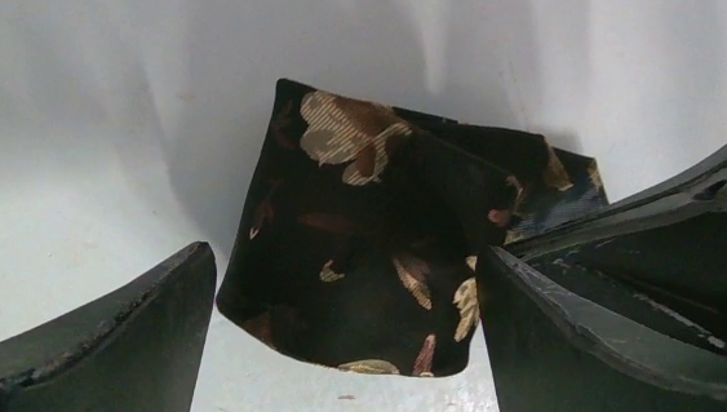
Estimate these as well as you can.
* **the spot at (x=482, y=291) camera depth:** 0.146 m
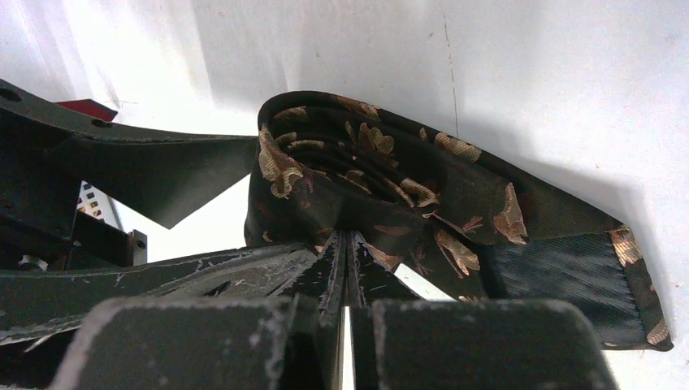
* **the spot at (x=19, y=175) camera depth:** 0.139 m
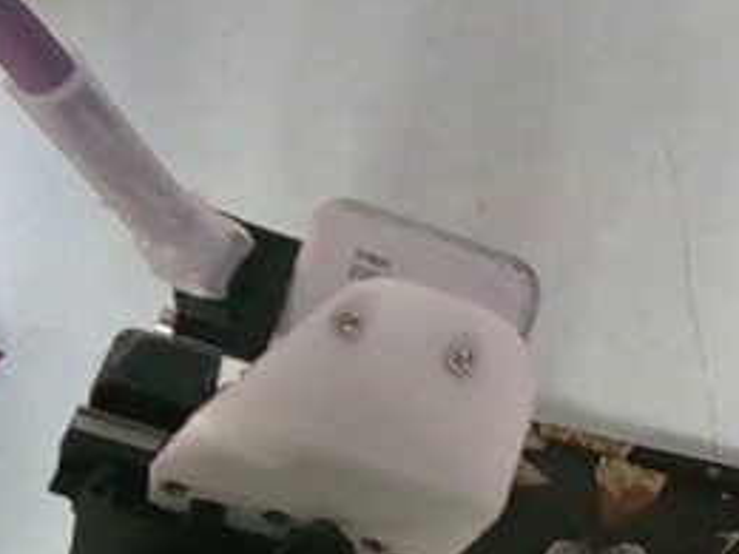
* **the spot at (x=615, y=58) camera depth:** 0.371 m
